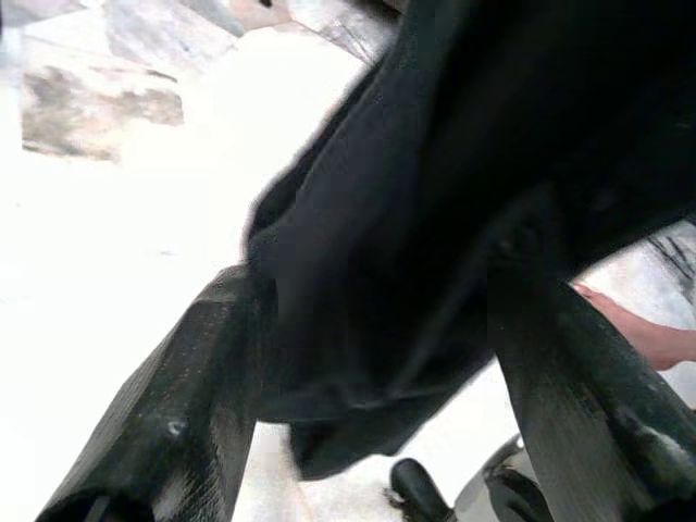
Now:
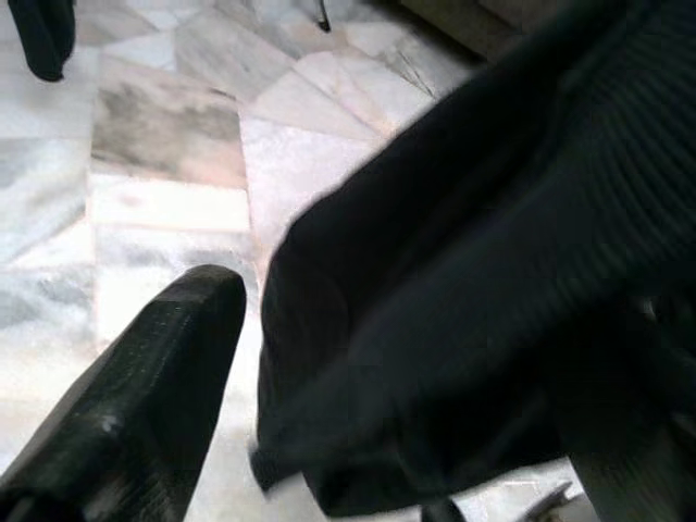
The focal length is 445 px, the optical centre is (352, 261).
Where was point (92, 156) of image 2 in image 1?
[24, 147]
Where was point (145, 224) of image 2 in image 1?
[90, 216]
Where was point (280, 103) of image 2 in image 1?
[224, 83]
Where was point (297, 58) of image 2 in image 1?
[238, 35]
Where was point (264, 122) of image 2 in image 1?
[210, 103]
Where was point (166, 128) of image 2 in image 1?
[105, 114]
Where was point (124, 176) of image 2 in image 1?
[62, 167]
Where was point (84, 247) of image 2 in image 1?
[25, 244]
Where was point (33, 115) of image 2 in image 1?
out of view
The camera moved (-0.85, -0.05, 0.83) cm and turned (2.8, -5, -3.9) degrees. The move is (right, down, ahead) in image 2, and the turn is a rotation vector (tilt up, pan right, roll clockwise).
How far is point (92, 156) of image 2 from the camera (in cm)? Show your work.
Match in image 1: (24, 147)
Lens distortion: small
With the camera's turn undone = (24, 147) rotated by (-2.8, 5, 3.9) degrees = (91, 156)
Parallax in x = 91 - 92 = -1 px, too small to triangulate
Estimated depth ≈ 91.1 cm
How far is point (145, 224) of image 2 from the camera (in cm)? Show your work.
Match in image 1: (90, 216)
Lens distortion: small
With the camera's turn undone = (90, 216) rotated by (-2.8, 5, 3.9) degrees = (144, 224)
Parallax in x = 144 - 145 = -1 px, too small to triangulate
Estimated depth ≈ 85.8 cm
